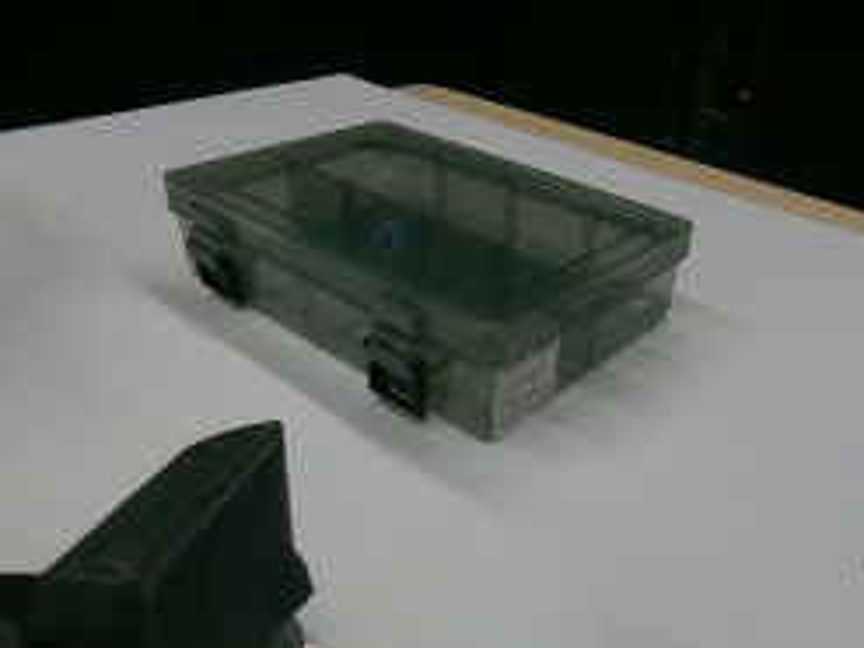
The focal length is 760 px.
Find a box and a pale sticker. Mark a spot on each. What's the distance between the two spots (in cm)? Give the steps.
Box: pixel (473, 274), depth ≈ 32.7 cm
Pale sticker: pixel (529, 376), depth ≈ 26.9 cm
Gap across the image ≈ 5.2 cm
Depth gap = 32.7 - 26.9 = 5.8 cm
Total distance = √(gap across the image² + depth gap²) = √(5.2² + 5.8²) = 7.8 cm
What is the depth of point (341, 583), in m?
0.22
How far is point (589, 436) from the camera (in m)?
0.28
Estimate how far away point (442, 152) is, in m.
0.40
